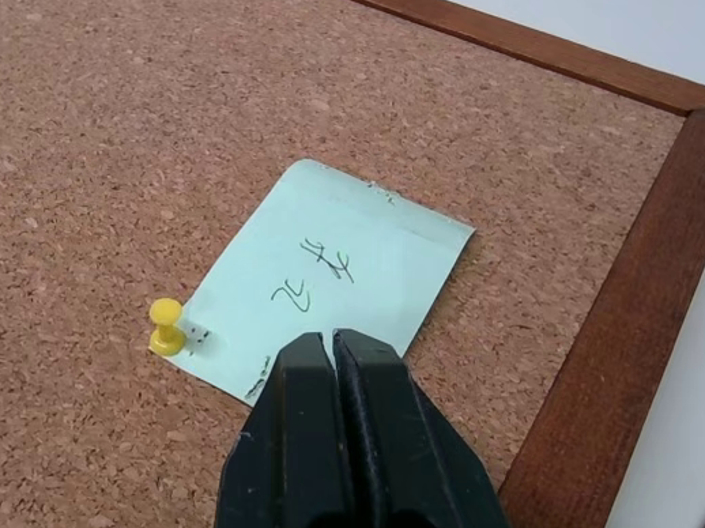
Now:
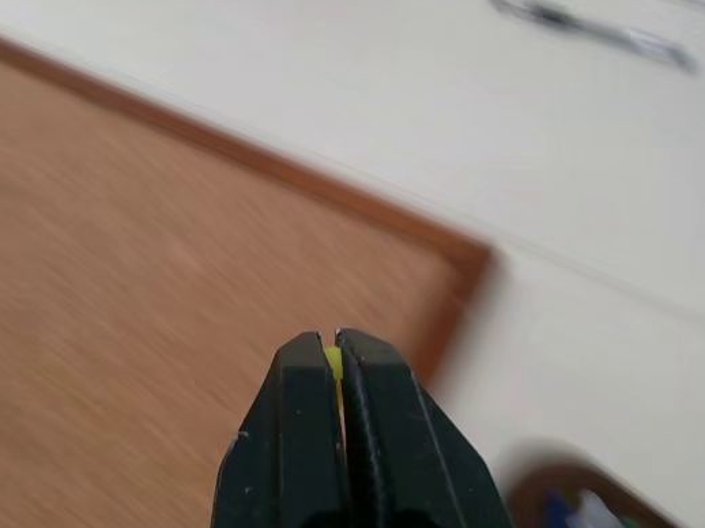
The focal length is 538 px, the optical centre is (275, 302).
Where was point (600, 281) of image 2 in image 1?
out of view
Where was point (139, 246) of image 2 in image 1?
[267, 100]
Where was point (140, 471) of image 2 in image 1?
hidden
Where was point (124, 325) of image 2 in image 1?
[254, 187]
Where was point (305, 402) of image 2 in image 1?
on the gripper
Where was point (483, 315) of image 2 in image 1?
out of view
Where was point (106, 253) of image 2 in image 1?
[225, 106]
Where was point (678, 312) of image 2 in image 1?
out of view
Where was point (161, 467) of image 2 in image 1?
hidden
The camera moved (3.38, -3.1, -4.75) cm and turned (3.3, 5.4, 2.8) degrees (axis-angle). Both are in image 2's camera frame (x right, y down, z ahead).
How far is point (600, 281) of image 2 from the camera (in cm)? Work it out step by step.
Same point in image 1: out of view, so can't triangulate
Depth ≈ 23.0 cm
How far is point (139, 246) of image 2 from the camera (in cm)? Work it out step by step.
Same point in image 1: (267, 100)
Lens distortion: small
Without the rotation = (267, 100) rotated by (-3.3, -5.4, -2.8) degrees = (208, 135)
Disparity in y = 135 - 246 = -111 px
Pixels from centre = 135 - 302 = -167 px
Depth = (focal length * move down - pixels from centre * move ahead) / disparity = (538 * (-3.1) - (-167) * (-4.75)) / (-111) = (-1667.8 - 793.25) / (-111) = -2461.05 / (-111) = 22.2 cm
